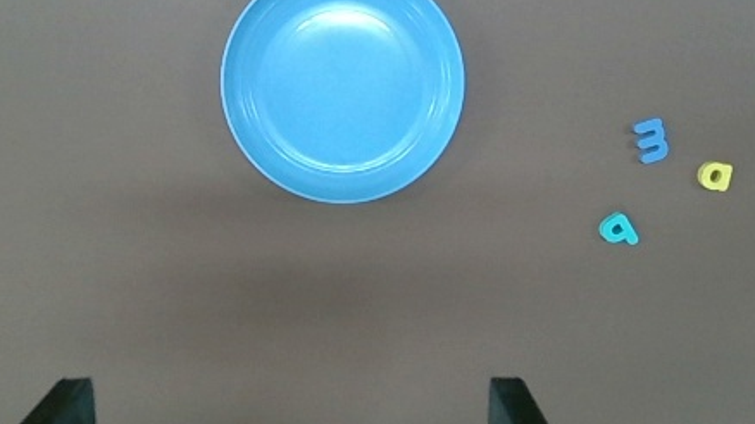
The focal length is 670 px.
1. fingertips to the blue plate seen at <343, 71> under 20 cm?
no
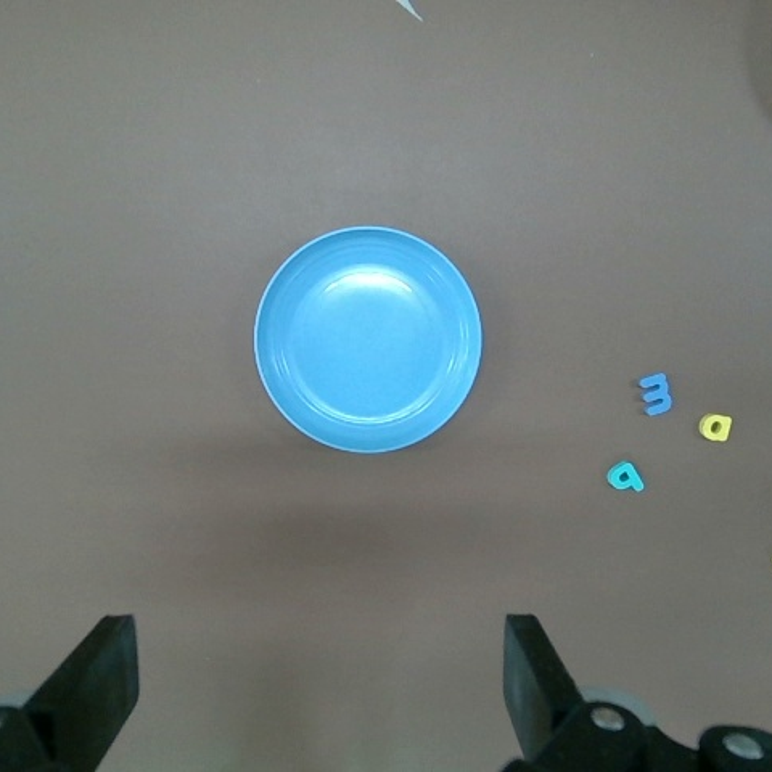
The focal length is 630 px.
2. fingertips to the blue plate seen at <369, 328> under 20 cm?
no
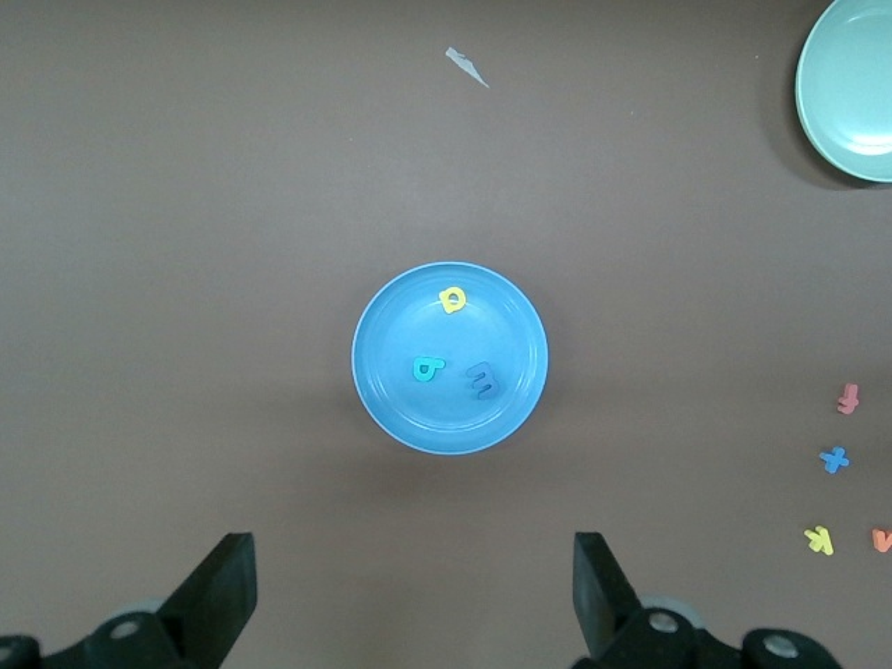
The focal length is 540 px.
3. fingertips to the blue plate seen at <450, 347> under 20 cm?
no
